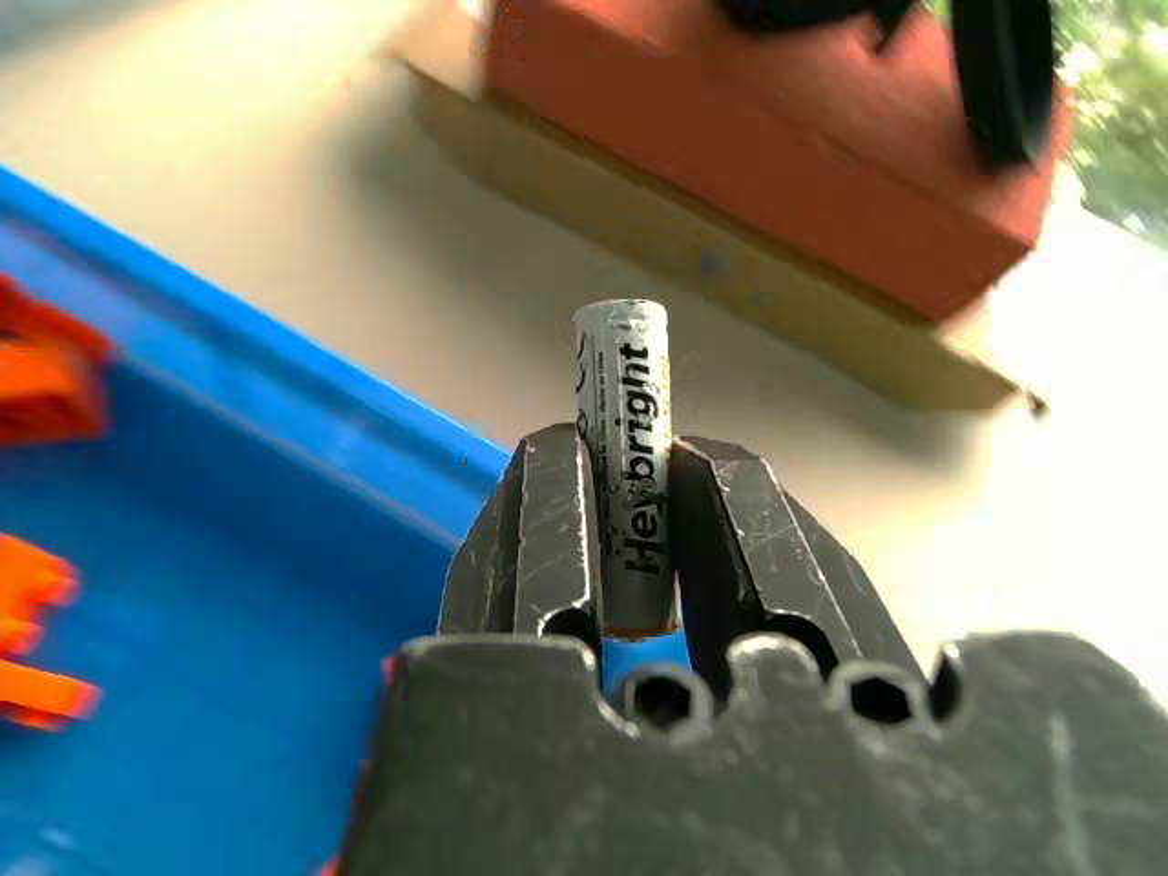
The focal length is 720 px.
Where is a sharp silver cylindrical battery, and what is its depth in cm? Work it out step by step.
Position in the image: (623, 468)
Opposite edges: (620, 299), (632, 637)
Size in pixels = sqrt((632 - 620)^2 + (637 - 299)^2) = 338 px
Actual size: about 4.7 cm
Distance = focal length * actual size / size in pixels = 720 * 4.7 / 338 = 10.0 cm
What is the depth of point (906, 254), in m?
0.255
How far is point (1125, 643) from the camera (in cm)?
29.4
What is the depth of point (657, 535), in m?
0.096
